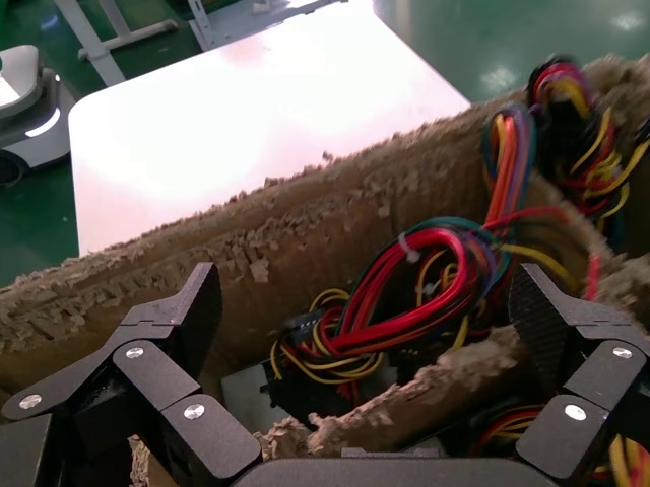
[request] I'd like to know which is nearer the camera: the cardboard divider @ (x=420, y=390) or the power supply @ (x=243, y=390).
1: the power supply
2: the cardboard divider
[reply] 2
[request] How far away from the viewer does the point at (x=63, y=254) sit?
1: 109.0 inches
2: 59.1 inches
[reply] 2
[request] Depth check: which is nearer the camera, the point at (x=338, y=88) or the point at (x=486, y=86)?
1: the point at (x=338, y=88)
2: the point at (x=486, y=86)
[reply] 1
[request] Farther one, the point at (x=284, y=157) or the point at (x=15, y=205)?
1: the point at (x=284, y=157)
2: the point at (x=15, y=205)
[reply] 2
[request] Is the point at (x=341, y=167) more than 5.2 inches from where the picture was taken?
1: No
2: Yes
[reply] 2
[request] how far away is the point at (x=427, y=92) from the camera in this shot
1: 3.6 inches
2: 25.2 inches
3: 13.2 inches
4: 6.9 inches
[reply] 2
